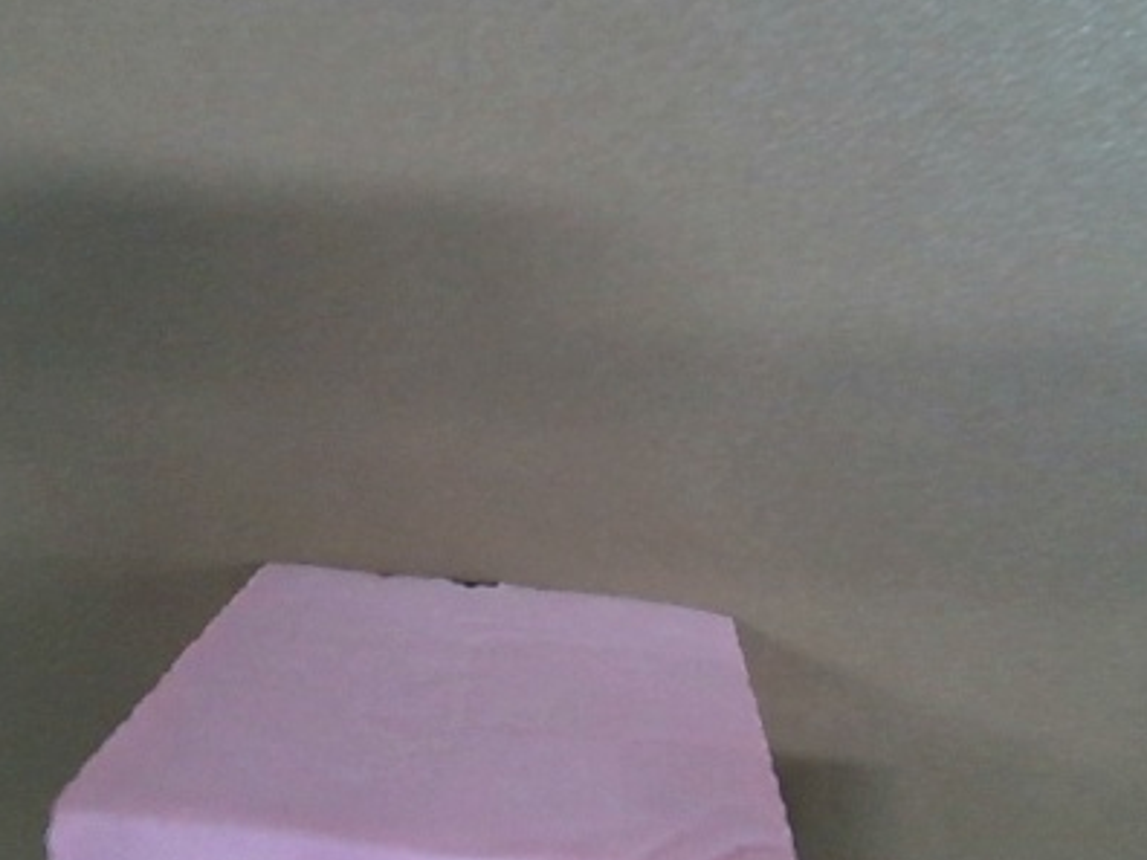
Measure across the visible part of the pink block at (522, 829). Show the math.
True size ≈ 6.4 cm
Edge pixels: (53, 829), (786, 829)
Size in the image = 786 − 53 = 733 px
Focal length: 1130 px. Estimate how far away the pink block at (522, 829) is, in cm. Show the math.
Depth = focal length × true size ÷ size in the image = 1130 × 6.4 ÷ 733 = 9.9 cm
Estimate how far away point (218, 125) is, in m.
0.134
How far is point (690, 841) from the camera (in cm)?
9.8
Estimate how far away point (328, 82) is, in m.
0.133
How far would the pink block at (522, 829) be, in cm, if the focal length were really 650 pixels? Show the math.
Depth = focal length × true size ÷ size in the image = 650 × 6.4 ÷ 733 = 5.7 cm
